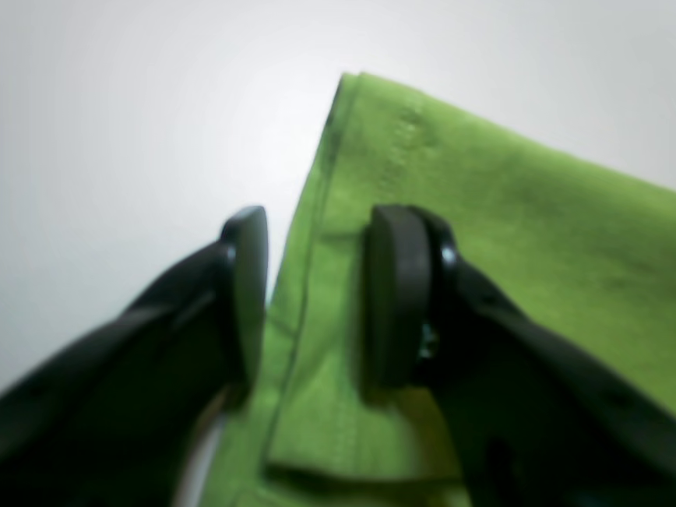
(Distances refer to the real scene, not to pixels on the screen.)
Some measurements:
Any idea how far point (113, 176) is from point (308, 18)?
81mm
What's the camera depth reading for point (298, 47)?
138mm
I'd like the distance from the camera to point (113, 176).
121mm
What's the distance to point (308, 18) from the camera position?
141mm
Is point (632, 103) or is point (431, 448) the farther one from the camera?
Point (632, 103)
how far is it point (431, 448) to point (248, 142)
99mm
